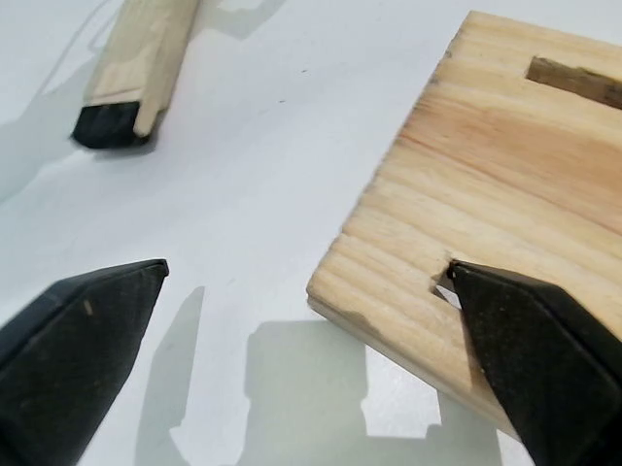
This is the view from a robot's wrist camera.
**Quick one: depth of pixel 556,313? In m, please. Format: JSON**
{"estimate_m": 0.060}

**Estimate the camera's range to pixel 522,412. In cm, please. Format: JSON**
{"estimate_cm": 6.8}

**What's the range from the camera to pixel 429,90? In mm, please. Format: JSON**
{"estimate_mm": 126}

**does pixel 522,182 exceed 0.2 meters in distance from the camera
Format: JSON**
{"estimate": false}

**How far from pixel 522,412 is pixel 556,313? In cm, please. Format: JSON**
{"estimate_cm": 2.6}

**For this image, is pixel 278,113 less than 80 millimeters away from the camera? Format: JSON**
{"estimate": false}

